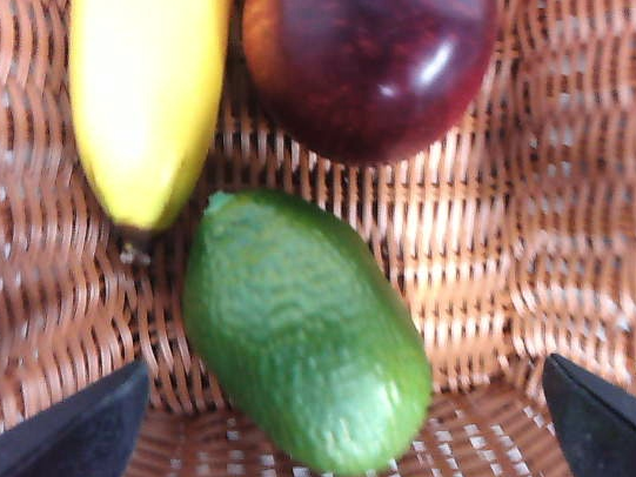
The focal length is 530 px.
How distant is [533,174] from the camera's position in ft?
0.57

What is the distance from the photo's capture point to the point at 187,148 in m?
0.14

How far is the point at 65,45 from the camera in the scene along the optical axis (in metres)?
0.15

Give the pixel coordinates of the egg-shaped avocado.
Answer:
[305, 331]

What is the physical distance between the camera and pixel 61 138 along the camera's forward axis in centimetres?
15.1

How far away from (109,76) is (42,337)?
2.80 inches

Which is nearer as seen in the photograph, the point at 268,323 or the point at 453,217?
the point at 268,323

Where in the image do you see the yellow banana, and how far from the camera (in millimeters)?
(147, 79), 137 millimeters

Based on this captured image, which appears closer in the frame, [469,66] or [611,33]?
[469,66]

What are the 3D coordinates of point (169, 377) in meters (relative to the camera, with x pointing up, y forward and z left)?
(-0.047, 0.183, 0.050)

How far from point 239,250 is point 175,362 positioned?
65 millimetres

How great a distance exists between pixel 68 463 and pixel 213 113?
0.301ft

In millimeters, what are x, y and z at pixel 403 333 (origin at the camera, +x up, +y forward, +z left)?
(-25, 142, -23)

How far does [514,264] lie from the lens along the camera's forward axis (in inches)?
7.31

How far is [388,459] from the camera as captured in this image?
135 millimetres

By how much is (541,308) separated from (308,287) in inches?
3.55

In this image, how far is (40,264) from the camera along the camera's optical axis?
0.477ft

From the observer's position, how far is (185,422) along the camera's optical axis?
0.18 metres

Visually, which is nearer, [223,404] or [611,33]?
[611,33]

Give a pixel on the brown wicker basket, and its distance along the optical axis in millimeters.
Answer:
[575,196], 163 millimeters
